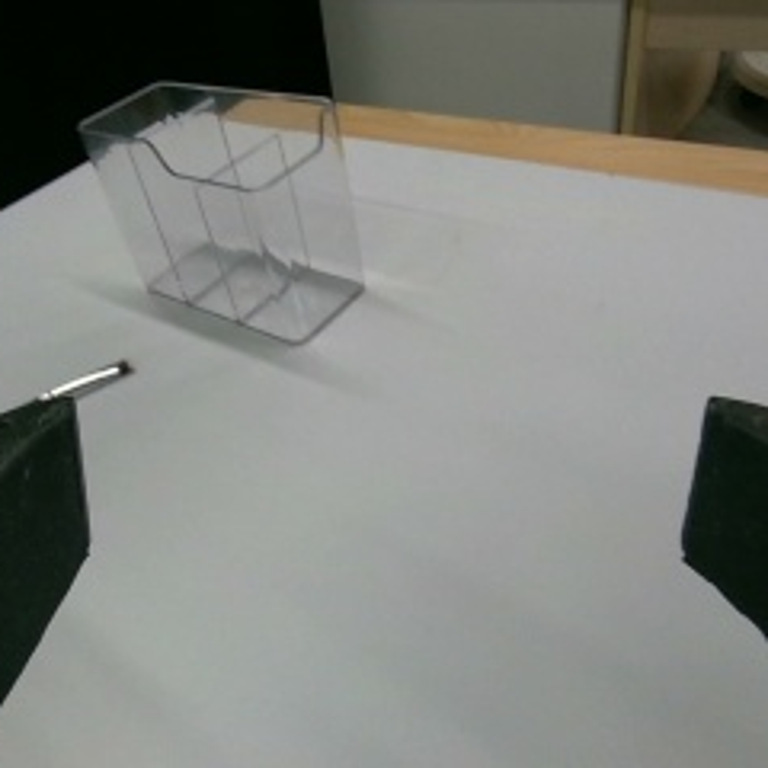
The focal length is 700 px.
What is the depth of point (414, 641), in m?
0.222
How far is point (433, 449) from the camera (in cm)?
28.0
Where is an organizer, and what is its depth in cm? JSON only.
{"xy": [232, 254], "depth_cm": 32.9}
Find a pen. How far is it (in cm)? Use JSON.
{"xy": [91, 382], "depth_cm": 35.4}
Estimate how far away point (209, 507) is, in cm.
28.0
